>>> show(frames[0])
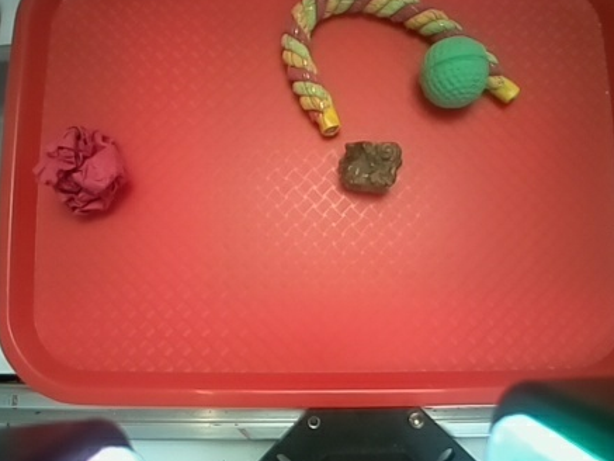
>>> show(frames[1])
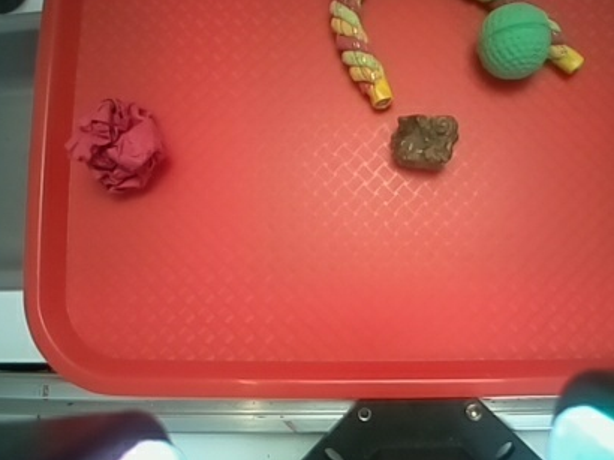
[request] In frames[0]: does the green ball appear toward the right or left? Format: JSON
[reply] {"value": "right"}
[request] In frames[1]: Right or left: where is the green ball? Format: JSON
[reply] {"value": "right"}
